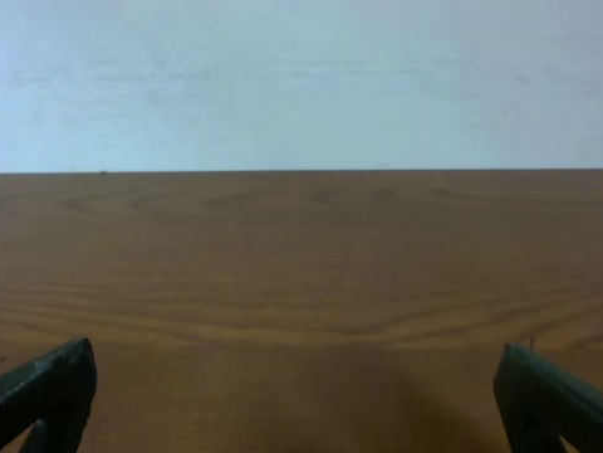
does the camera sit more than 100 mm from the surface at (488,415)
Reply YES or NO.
YES.
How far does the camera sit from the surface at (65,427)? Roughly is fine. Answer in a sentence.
Its depth is about 84 mm.
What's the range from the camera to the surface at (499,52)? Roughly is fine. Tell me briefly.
Looks like 523 mm.
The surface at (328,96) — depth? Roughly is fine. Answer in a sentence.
I'd estimate 553 mm.
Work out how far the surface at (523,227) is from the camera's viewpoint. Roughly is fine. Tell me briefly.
Approximately 471 mm.
